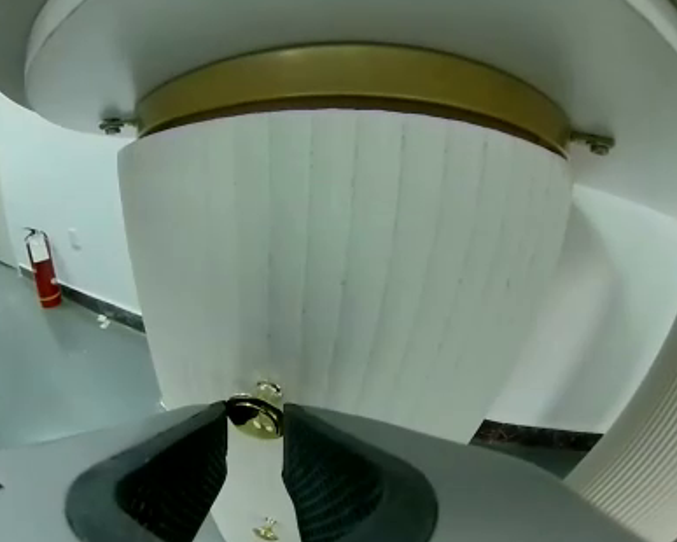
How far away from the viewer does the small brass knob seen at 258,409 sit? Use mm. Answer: 100 mm
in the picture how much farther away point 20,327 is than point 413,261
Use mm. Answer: 589 mm
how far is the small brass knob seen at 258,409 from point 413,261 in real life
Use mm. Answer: 91 mm
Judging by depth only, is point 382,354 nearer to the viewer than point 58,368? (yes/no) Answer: yes
